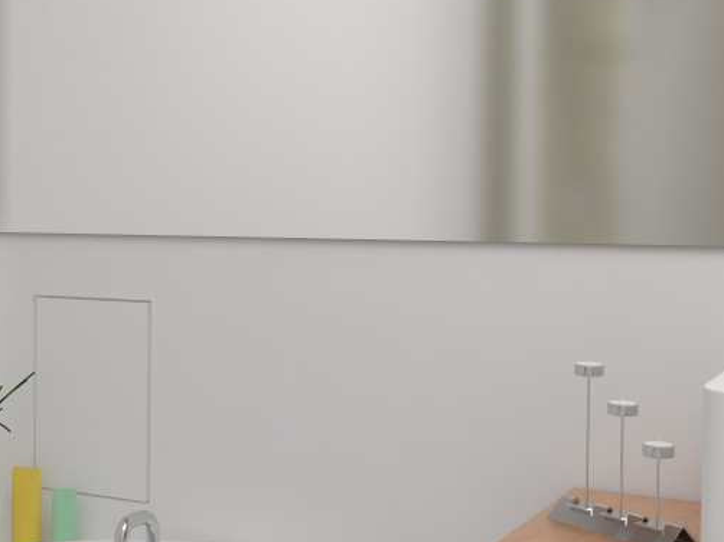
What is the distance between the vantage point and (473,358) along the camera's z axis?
6.05ft

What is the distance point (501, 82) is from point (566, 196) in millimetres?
183

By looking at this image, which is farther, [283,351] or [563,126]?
[283,351]

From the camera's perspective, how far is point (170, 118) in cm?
202

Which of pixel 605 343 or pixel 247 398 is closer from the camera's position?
pixel 605 343

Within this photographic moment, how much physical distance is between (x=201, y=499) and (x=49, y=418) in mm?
320

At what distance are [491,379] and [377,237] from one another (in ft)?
0.86

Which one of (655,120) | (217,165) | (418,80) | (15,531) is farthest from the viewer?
(15,531)

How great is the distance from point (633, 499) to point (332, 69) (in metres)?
0.74

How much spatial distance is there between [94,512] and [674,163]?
109 centimetres

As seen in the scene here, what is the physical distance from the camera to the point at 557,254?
1.79 meters

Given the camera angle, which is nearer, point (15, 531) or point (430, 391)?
point (430, 391)

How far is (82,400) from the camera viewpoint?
212cm

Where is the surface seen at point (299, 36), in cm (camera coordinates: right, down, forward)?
(-10, -35, 193)

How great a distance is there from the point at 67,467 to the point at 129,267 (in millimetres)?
366

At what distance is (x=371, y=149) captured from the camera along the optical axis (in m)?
1.89

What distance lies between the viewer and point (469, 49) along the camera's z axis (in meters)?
1.82

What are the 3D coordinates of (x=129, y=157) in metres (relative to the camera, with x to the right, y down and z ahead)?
(-0.38, -0.18, 2.06)

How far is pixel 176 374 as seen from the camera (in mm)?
2044

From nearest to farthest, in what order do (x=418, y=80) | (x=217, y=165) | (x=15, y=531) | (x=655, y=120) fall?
(x=655, y=120), (x=418, y=80), (x=217, y=165), (x=15, y=531)

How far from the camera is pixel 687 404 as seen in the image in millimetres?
1732

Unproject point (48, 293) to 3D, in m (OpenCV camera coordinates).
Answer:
(-0.53, 0.04, 2.14)

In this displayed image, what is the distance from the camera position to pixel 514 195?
1804 mm
